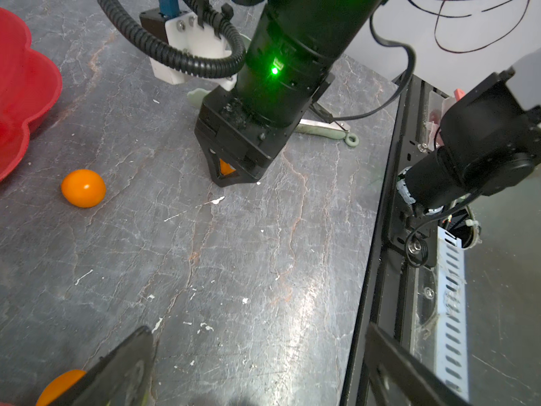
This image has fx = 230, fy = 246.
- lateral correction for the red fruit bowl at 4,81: left
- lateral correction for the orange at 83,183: left
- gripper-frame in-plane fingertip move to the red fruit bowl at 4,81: left by 25.8cm and up by 9.1cm
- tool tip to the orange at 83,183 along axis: 12.7cm
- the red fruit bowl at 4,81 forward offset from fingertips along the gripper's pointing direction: 20.3cm
